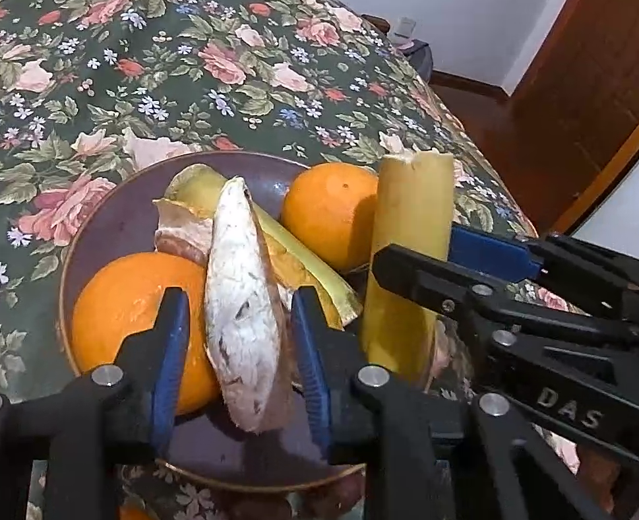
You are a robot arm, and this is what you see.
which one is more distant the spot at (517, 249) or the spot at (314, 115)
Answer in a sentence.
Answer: In this photo, of the spot at (517, 249) and the spot at (314, 115), the more distant one is the spot at (314, 115).
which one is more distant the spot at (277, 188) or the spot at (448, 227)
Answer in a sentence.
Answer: In this photo, of the spot at (277, 188) and the spot at (448, 227), the more distant one is the spot at (277, 188).
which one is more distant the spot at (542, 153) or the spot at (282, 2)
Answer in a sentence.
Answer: In this photo, of the spot at (542, 153) and the spot at (282, 2), the more distant one is the spot at (542, 153).
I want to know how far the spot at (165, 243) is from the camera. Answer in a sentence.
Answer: The z-distance from the camera to the spot at (165, 243) is 6.3 in.
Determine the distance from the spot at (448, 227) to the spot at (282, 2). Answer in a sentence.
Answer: distance from the spot at (448, 227) to the spot at (282, 2) is roughly 16.5 in
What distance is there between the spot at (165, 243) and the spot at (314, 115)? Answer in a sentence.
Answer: Taking depth into account, the spot at (165, 243) and the spot at (314, 115) are 9.1 in apart.
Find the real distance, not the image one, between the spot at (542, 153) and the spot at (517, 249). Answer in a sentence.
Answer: From the spot at (542, 153) to the spot at (517, 249) it is 83.0 in.
